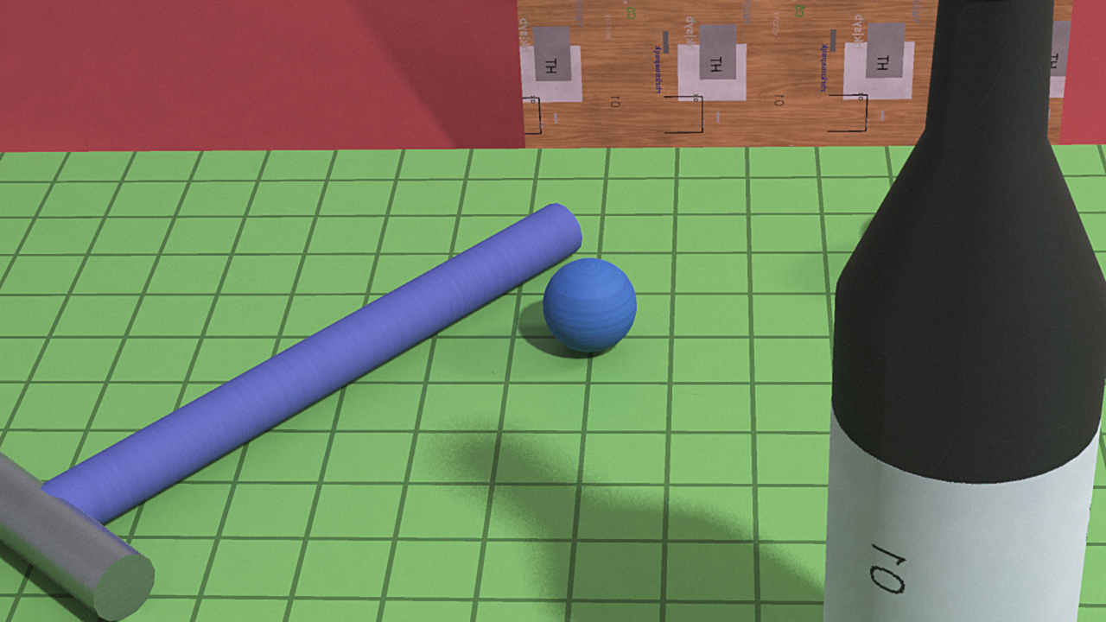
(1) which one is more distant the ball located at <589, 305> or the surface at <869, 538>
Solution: ball located at <589, 305>
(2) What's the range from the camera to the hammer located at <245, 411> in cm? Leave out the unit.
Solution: 84.5
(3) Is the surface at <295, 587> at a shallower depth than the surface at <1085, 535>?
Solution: no
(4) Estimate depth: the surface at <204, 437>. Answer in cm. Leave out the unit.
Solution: 83.2
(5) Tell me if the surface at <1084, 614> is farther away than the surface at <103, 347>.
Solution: no
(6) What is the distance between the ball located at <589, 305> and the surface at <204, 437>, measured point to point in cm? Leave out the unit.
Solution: 16.7
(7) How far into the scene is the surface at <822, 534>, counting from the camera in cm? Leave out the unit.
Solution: 79.7
